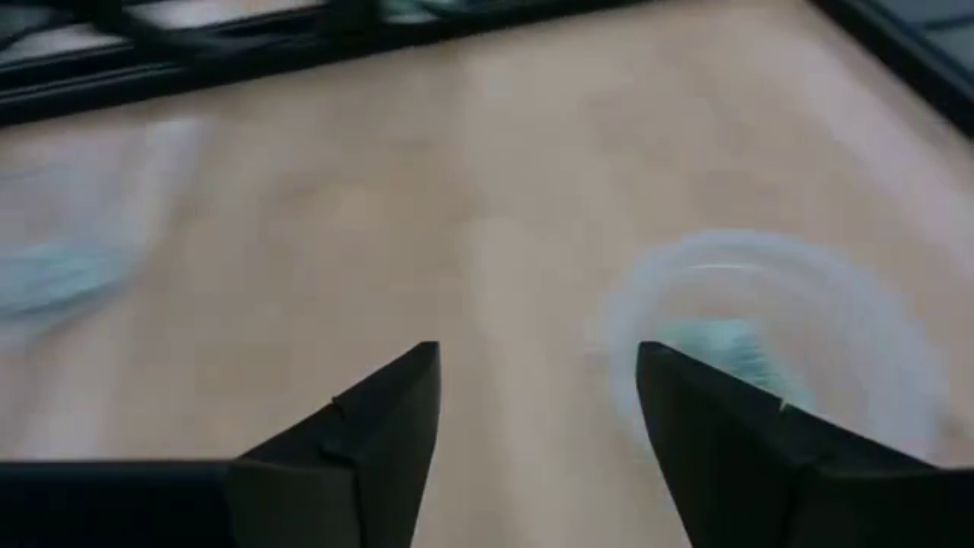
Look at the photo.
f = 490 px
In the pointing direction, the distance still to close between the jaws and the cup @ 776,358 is 3.5 inches.
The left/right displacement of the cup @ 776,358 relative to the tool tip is 4.5 inches to the right.
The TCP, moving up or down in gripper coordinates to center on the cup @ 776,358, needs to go 2.0 inches down.
